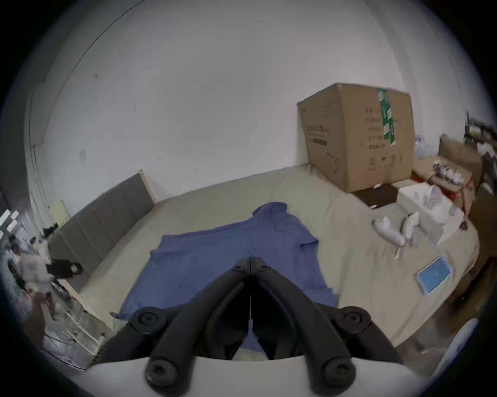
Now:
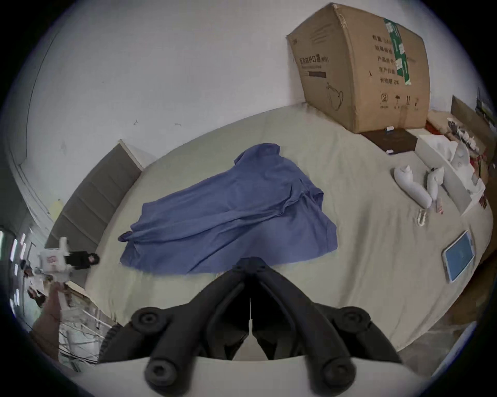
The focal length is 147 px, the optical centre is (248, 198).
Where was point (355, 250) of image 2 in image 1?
[339, 279]
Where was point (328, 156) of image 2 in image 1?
[323, 214]
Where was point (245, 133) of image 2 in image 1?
[258, 189]
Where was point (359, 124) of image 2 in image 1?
[351, 185]
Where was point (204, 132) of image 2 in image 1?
[219, 182]
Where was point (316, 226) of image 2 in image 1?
[312, 264]
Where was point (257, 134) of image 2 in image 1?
[268, 192]
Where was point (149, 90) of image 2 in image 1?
[177, 132]
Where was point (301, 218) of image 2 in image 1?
[301, 259]
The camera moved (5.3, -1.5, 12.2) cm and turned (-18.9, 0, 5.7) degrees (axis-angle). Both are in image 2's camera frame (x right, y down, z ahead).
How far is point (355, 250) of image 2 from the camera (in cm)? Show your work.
Same point in image 1: (339, 279)
Lens distortion: too large to triangulate
Estimated depth ≈ 19.9 cm
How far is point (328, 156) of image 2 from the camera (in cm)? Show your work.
Same point in image 1: (323, 214)
Lens distortion: too large to triangulate
Estimated depth ≈ 37.2 cm
